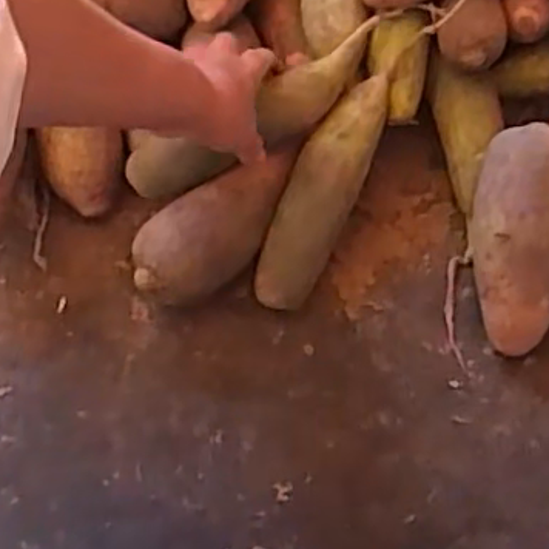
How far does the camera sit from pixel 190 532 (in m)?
0.638

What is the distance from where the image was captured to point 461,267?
0.668 m

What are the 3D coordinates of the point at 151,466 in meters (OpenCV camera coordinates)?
(-0.086, 0.136, 0.656)

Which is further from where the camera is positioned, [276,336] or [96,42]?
[276,336]

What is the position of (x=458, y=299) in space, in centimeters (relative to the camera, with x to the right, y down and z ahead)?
(14.0, 1.9, 66.2)

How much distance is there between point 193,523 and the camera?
0.640m

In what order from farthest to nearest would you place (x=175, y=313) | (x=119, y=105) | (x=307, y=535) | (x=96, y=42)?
(x=175, y=313), (x=307, y=535), (x=119, y=105), (x=96, y=42)

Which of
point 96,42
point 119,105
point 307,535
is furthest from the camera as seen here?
point 307,535

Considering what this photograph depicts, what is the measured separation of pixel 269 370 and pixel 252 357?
0.017 meters

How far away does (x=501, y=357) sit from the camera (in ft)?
2.127

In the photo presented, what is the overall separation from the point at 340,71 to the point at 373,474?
0.294m

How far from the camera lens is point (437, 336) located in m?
0.656

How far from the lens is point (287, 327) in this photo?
0.680 metres

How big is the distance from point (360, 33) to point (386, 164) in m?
0.120

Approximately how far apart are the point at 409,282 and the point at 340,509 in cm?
17.1

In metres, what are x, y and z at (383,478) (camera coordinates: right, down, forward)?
(0.077, 0.143, 0.630)

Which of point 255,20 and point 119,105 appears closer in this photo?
point 119,105

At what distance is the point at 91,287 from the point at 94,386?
79 mm

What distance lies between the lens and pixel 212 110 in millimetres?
506

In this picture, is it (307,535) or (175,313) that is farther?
(175,313)

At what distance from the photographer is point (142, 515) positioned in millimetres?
646

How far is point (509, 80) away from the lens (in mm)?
697

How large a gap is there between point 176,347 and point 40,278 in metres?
0.126
